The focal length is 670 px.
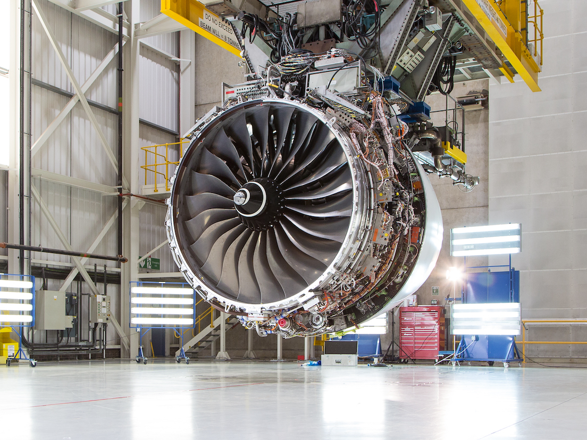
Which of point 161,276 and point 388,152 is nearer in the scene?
point 388,152

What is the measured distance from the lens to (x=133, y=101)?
22.3 m

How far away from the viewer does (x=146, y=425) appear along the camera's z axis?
4834 mm

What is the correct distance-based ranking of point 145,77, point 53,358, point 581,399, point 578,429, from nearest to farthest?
point 578,429, point 581,399, point 53,358, point 145,77

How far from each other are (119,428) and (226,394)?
295 centimetres

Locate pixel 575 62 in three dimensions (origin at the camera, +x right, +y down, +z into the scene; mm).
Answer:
(7721, -4310, 17963)

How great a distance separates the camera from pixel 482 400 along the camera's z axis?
22.2 ft

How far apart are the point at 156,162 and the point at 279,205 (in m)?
16.4

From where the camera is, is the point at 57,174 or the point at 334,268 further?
the point at 57,174

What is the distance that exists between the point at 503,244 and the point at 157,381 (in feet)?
34.6

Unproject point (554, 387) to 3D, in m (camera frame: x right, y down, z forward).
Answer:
(3.51, 2.26, 8.82)

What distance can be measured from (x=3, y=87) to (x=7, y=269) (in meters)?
5.12

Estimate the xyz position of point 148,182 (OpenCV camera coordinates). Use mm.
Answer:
(-4978, -1308, 23102)

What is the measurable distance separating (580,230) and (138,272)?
14.2m

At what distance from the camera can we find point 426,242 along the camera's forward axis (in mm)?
6757

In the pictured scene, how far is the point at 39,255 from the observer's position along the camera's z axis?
774 inches

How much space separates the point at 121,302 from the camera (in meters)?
22.1

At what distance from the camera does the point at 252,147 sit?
6.81m

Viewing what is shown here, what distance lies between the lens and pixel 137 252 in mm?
22311

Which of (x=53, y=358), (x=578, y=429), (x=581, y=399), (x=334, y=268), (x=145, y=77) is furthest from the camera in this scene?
(x=145, y=77)

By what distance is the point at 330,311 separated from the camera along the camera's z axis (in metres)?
6.51

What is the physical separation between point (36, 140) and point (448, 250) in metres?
12.5

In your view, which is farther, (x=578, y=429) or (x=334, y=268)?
(x=334, y=268)
